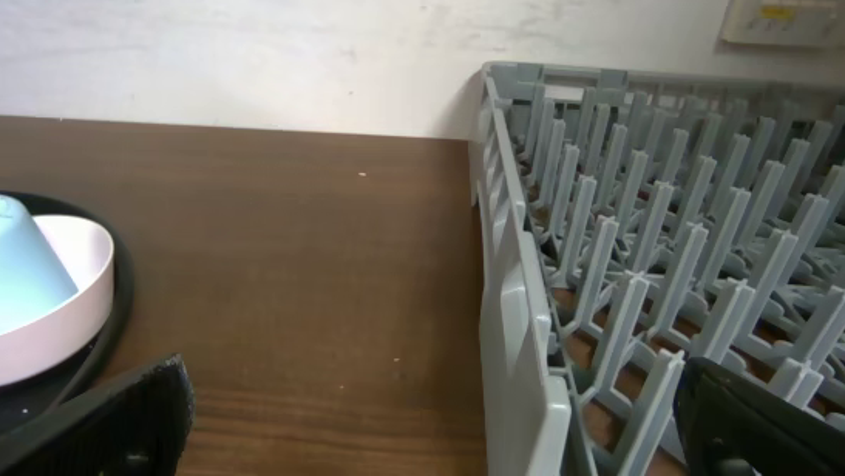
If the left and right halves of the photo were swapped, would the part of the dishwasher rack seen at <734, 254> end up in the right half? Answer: no
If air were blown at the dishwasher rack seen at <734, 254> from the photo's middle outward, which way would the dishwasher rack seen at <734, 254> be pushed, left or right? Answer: right
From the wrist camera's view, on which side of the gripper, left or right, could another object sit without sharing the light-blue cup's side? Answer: right
